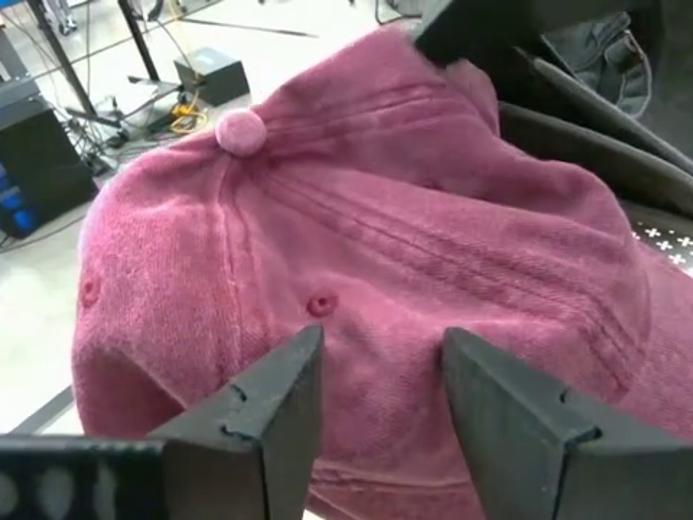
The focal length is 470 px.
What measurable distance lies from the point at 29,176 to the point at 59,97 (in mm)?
902

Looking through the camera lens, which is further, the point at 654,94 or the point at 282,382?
the point at 654,94

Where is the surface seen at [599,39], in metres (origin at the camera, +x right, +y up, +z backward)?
(0.150, 0.131, -0.280)

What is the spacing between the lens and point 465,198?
142mm

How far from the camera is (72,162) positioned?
231.2 cm

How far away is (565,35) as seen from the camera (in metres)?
0.28

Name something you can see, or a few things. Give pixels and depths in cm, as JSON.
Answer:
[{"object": "dark hat", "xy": [657, 87], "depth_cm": 27.8}, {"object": "maroon hat", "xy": [373, 260], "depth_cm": 13.3}]

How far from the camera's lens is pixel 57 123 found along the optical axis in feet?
7.26

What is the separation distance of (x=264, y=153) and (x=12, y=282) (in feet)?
7.75

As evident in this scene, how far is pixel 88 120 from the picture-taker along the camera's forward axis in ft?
9.09

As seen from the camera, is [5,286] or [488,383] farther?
[5,286]

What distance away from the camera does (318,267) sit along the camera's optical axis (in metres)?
0.13

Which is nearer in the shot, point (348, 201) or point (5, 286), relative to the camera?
point (348, 201)

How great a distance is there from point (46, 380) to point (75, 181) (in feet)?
3.85

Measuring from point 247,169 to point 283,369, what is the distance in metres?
0.08

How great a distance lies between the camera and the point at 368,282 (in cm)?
13.1

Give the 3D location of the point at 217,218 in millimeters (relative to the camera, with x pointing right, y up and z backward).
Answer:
(-36, 11, -128)

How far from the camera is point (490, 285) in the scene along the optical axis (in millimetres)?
127
